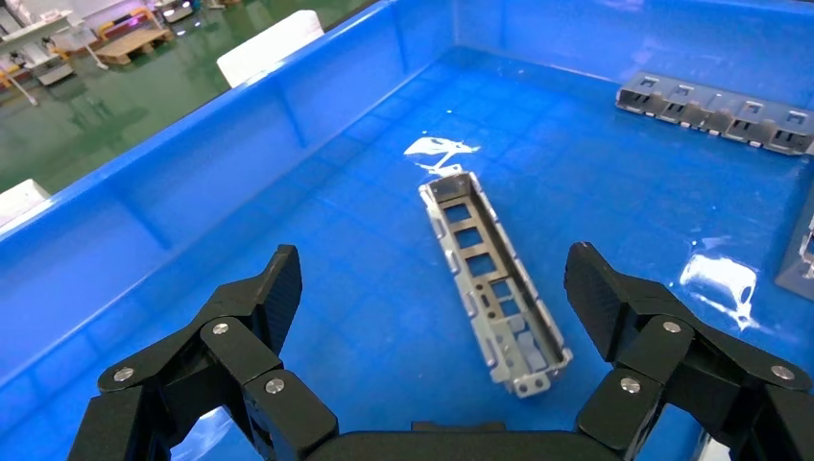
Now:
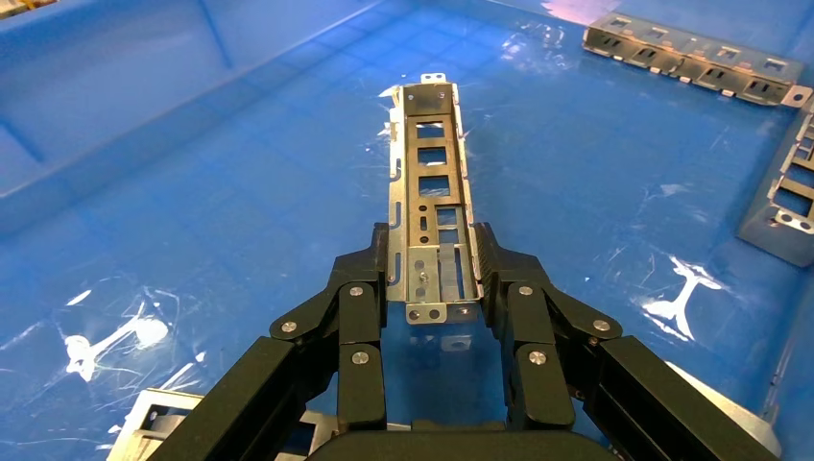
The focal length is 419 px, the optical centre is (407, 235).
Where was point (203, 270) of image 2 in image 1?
[316, 338]
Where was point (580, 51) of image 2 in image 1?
[613, 108]
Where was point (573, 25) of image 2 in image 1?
[606, 83]
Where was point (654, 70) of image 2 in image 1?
[684, 125]
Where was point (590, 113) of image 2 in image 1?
[630, 171]
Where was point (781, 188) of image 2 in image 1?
[813, 237]
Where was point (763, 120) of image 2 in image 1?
[790, 169]
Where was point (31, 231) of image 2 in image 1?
[167, 310]
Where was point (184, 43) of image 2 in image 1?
[270, 134]
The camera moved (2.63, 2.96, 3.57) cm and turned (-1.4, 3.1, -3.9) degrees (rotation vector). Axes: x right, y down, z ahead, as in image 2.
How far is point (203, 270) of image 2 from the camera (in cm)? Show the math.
In image 1: (316, 338)
Lens distortion: small
Corrected for the turn = (316, 338) rotated by (1.4, -3.1, 3.9) degrees = (286, 321)
Disparity in x = 286 − 203 = 83 px
Pixels from centre = 286 − 407 = -121 px
Depth = (focal length × move right − pixels from centre × move ahead) / disparity = (419 × 2.63 − (-121) × 3.57) / 83 = (1101.97 − (-431.97)) / 83 = 1533.94 / 83 = 18.5 cm
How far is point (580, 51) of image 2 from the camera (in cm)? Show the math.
In image 1: (613, 108)
Lens distortion: small
Corrected for the turn = (613, 108) rotated by (1.4, -3.1, 3.9) degrees = (595, 113)
Disparity in y = 113 − 51 = 62 px
Pixels from centre = 113 − 235 = -122 px
Depth = (focal length × move down − pixels from centre × move ahead) / disparity = (419 × 2.96 − (-122) × 3.57) / 62 = (1240.24 − (-435.54)) / 62 = 1675.78 / 62 = 27.0 cm
